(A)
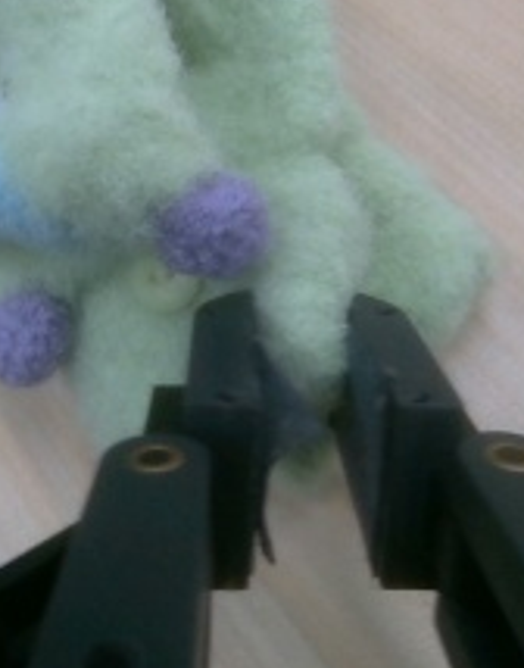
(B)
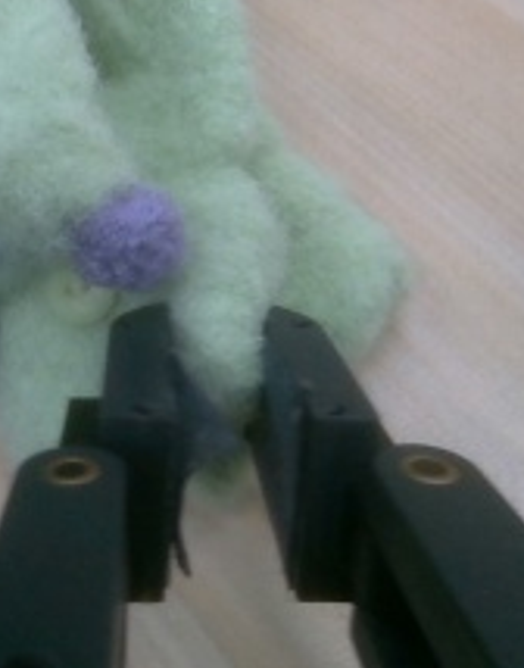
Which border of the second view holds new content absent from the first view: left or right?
Right.
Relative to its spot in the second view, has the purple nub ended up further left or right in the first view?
Right.
